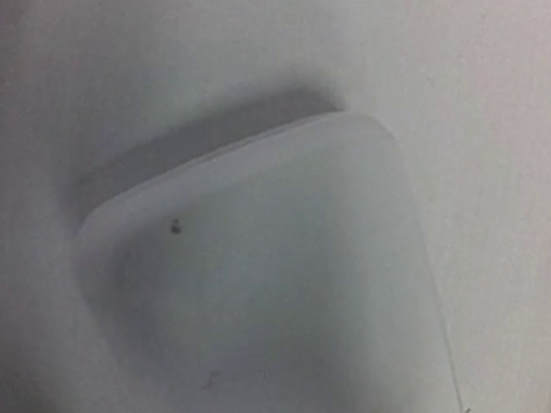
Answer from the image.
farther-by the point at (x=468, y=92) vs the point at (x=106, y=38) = 3.1 centimetres.
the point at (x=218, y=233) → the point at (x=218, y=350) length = 1.7 centimetres.
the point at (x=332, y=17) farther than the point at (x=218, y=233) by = 2.3 centimetres.
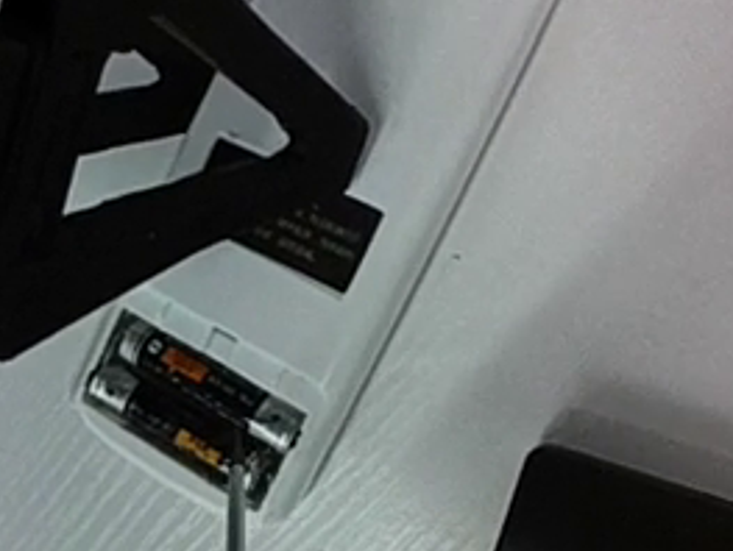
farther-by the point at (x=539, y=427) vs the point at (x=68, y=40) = 7.4 centimetres.
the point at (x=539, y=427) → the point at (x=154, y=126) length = 9.8 centimetres.
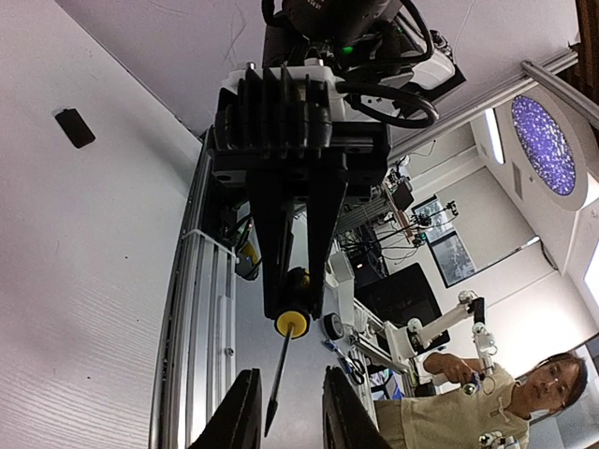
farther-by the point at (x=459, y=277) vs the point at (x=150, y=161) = 422.1 centimetres.
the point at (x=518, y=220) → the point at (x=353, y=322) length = 510.1 centimetres.
